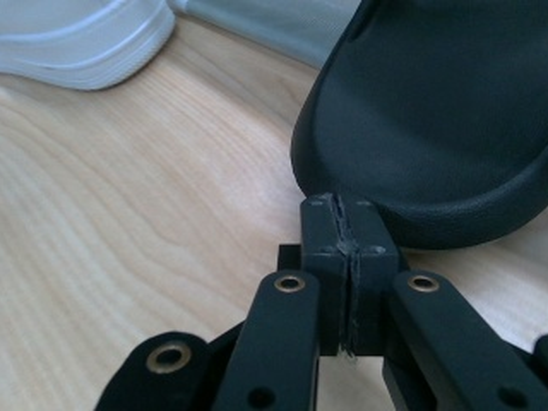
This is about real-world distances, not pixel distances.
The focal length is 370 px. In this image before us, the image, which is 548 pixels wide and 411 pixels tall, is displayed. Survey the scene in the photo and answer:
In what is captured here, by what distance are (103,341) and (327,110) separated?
0.394 feet

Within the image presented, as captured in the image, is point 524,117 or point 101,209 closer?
point 524,117

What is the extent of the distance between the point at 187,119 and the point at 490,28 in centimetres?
14.4

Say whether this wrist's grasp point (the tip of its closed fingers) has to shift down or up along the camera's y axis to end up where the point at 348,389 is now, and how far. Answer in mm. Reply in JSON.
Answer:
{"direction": "down", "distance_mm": 49}

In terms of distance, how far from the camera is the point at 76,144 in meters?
0.214

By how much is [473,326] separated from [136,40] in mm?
227

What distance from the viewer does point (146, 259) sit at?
16.1 centimetres

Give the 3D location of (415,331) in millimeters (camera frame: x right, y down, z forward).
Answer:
(24, 21, 61)

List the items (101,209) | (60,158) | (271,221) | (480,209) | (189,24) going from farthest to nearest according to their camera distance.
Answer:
(189,24)
(60,158)
(101,209)
(271,221)
(480,209)

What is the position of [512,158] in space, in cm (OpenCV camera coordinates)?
(6.0, -1.2, 8.9)

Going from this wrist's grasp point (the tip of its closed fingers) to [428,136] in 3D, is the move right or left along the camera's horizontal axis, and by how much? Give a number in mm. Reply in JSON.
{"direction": "right", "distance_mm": 25}

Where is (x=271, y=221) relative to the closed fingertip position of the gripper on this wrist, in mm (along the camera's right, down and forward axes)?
(-19, -2, 42)

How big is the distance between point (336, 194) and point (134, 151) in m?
0.135

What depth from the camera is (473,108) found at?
9.8 cm

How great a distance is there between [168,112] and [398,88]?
5.27 inches

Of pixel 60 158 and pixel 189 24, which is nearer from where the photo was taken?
pixel 60 158

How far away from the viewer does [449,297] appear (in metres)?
0.066

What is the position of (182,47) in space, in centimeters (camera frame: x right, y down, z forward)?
(-5.7, -9.9, 23.6)

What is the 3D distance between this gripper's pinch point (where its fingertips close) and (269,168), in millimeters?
65

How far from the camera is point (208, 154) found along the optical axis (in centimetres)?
18.2

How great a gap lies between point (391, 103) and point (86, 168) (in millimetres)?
160

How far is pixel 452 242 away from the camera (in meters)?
0.090

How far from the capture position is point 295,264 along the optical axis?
88 millimetres

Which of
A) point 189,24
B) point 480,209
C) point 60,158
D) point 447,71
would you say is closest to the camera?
point 480,209

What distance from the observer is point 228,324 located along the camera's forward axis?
0.136 m

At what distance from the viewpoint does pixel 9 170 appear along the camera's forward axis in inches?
8.57

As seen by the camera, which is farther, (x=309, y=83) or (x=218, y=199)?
(x=309, y=83)
